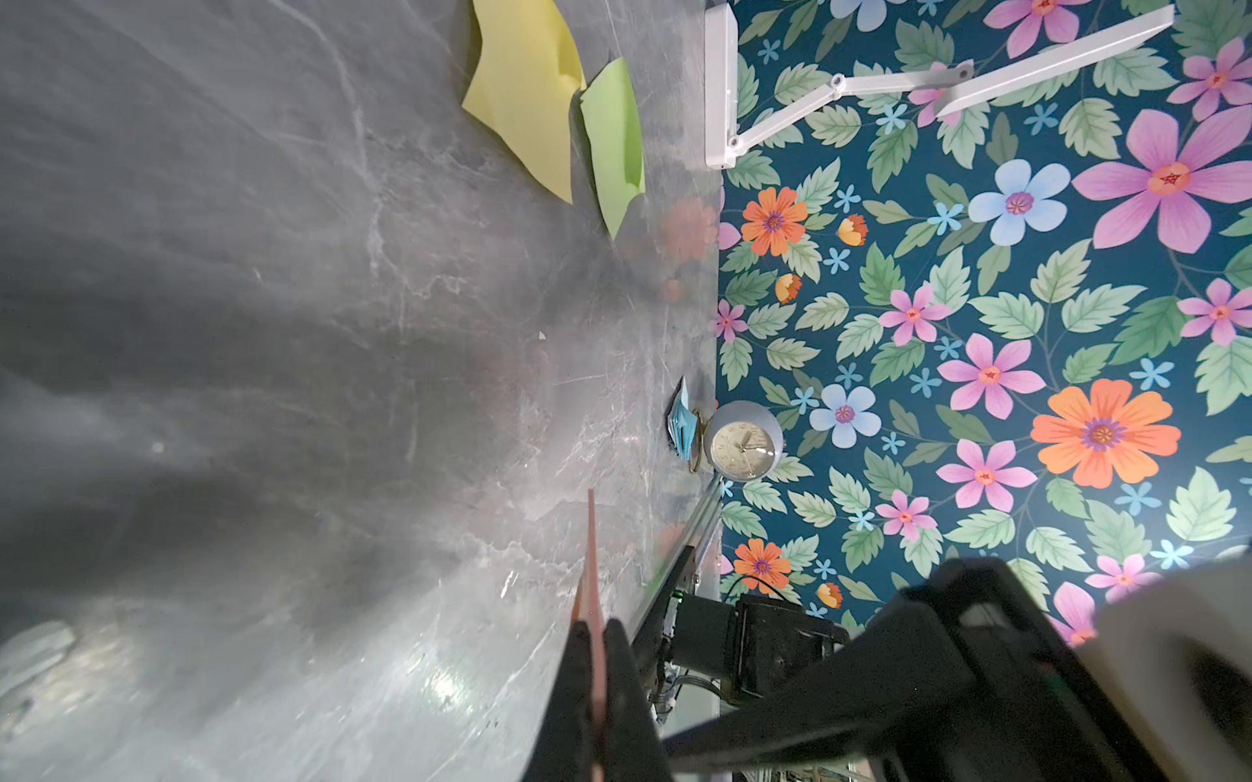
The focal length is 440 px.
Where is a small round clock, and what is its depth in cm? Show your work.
Location: (741, 433)
Edge pixels: (715, 412), (771, 468)
Size in the image = √((771 − 715)² + (468 − 412)²) = 79 px
True size ≈ 8.6 cm
Depth = focal length × true size / size in the image = 440 × 8.6 / 79 = 47.9 cm
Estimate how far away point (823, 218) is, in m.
0.599
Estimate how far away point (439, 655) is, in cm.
16.8
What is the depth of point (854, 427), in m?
0.629
